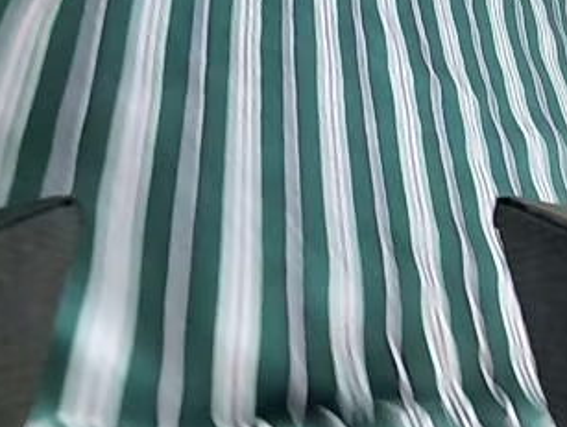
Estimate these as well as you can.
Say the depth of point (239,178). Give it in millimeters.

198 mm.

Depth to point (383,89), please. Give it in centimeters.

25.3 cm.

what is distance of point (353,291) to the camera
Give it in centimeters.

20.0 cm.

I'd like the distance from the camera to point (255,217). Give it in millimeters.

194 mm.

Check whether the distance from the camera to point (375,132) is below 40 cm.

Yes.

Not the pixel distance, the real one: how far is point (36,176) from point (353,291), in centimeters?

11.2 cm.

